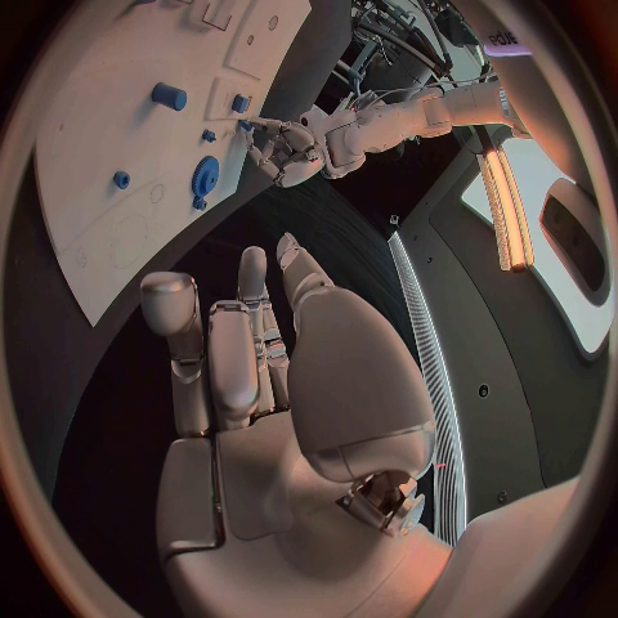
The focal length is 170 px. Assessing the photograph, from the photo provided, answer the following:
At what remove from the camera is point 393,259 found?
8.269 ft

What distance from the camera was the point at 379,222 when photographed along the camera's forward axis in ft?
8.383

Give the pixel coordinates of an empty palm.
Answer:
[260, 469]

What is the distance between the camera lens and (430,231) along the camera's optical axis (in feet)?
6.412

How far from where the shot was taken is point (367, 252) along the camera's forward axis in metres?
1.954

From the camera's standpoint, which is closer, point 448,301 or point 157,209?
point 157,209

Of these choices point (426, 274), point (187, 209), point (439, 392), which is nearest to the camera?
point (187, 209)

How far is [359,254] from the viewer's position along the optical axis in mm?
1790

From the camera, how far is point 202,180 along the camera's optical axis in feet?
0.742

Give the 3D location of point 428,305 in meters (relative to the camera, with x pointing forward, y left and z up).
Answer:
(1.628, -1.365, 0.028)

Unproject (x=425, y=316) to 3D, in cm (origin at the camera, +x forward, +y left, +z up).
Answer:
(160.1, -130.5, -6.1)

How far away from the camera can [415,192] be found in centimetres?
228.4

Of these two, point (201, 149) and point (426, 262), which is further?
point (426, 262)

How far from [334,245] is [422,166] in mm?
2249

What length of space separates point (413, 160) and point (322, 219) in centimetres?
201.3

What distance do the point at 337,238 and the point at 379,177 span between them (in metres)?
1.496

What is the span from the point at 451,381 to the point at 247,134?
5.715 ft

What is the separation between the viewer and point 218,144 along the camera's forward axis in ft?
0.735
